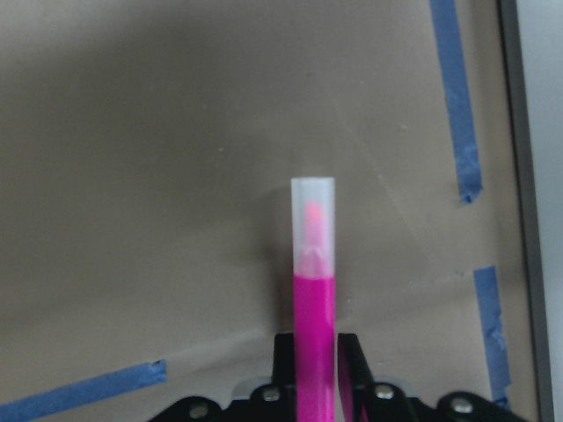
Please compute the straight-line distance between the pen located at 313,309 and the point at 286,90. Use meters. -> 0.081 meters
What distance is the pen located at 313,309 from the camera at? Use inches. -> 5.9 inches
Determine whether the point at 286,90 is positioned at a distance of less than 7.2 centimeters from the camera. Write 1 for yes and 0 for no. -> 0
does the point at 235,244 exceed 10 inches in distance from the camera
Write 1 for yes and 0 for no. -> 0
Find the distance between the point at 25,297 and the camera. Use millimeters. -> 151 millimeters
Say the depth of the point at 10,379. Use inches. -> 6.1 inches
